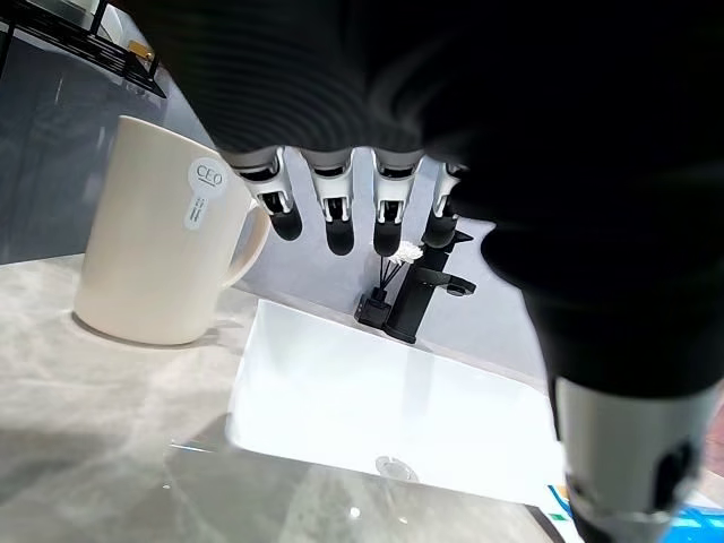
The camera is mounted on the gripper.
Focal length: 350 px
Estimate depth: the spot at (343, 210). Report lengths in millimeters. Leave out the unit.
161
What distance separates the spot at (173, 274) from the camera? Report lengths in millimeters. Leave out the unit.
233
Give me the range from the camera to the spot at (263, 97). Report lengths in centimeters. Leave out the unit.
7.0
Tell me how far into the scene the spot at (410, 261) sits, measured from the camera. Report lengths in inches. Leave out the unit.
23.1
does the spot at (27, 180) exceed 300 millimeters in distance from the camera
Yes
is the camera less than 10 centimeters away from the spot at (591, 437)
Yes
